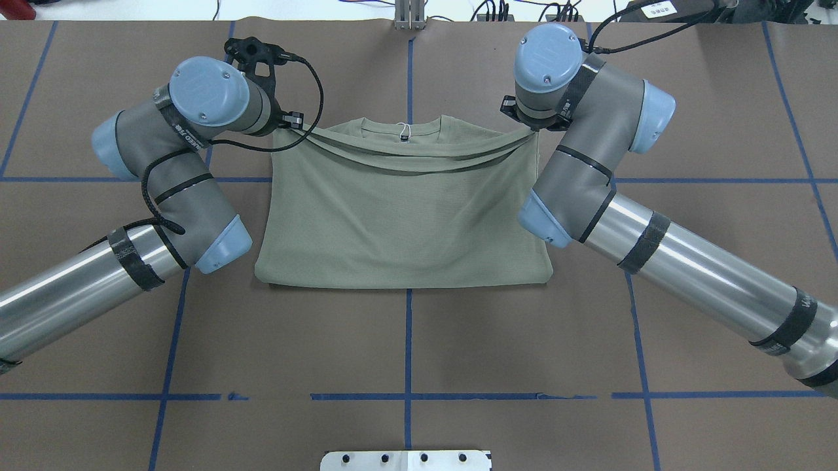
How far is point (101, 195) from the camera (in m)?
0.882
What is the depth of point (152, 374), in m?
0.762
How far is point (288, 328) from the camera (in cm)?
79.5
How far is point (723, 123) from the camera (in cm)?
95.1
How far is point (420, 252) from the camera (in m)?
0.832
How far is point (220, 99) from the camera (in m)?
0.509
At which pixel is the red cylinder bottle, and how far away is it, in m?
(12, 10), 1.118 m
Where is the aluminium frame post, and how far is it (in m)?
(409, 14), 0.990 m
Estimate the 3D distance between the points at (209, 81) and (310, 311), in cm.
42.9
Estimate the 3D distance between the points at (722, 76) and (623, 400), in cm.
72.9
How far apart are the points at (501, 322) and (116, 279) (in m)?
0.570
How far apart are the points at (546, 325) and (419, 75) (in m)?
0.579
